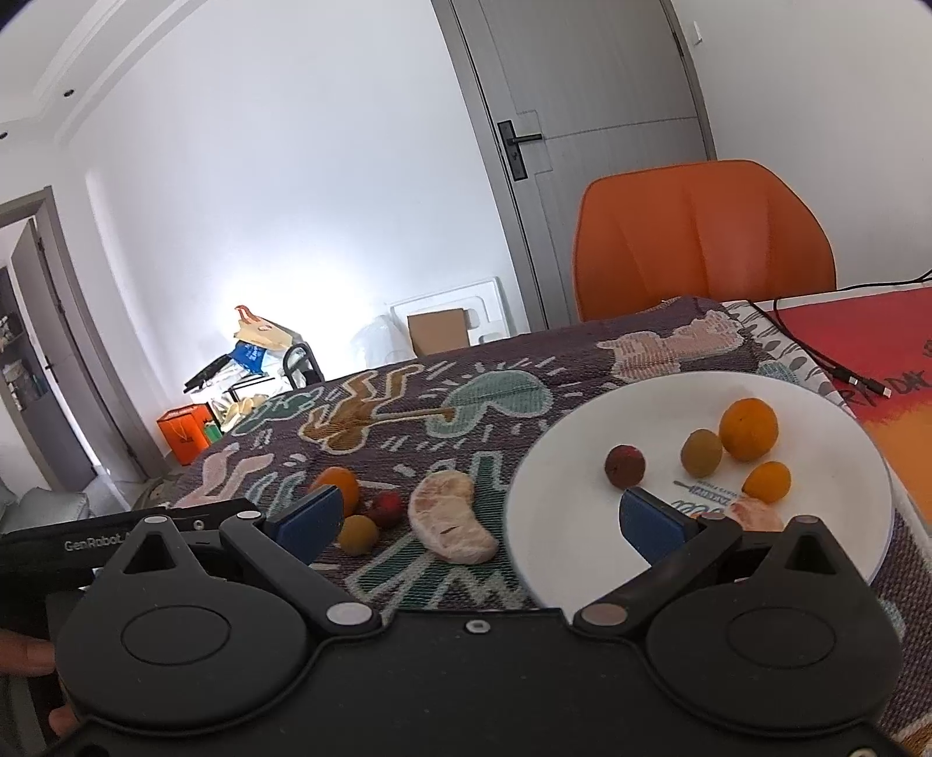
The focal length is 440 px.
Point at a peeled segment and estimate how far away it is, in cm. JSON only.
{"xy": [441, 516], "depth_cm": 25.8}
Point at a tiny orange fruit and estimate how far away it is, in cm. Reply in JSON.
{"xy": [768, 482], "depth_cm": 19.0}
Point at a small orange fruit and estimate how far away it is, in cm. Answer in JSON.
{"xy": [749, 430], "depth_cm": 21.5}
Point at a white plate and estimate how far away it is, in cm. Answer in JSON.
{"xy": [571, 553], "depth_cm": 20.2}
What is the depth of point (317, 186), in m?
1.577
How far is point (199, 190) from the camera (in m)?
1.604
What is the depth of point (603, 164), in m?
1.415
